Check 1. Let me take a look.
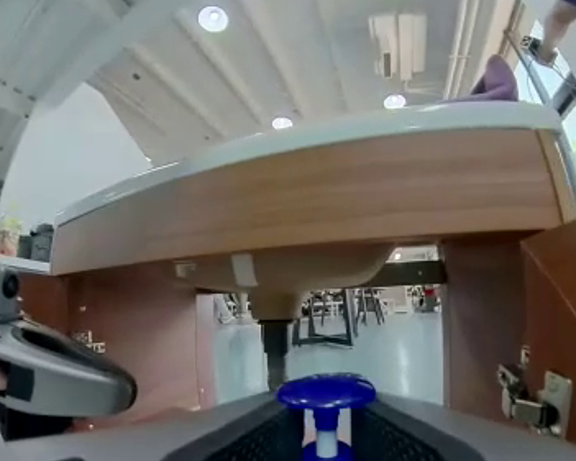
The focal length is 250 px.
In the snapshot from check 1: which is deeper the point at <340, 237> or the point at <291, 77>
The point at <291, 77>.
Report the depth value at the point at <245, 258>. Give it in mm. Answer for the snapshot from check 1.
276 mm.
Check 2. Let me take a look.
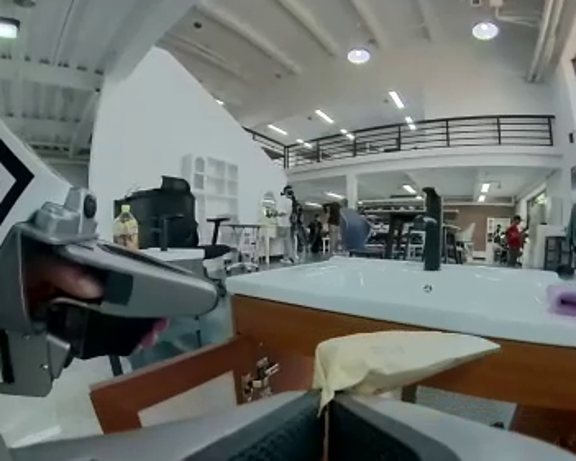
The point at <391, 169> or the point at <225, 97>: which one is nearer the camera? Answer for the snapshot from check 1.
The point at <391, 169>.
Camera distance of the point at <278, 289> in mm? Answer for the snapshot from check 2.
358 mm.
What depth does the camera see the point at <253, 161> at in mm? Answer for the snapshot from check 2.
5391 mm.
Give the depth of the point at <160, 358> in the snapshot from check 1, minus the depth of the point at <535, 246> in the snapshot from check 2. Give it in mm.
-3423 mm.
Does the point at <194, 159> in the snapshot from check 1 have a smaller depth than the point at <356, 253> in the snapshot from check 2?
Yes.
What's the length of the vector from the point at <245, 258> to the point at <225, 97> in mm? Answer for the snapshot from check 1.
7946 mm.
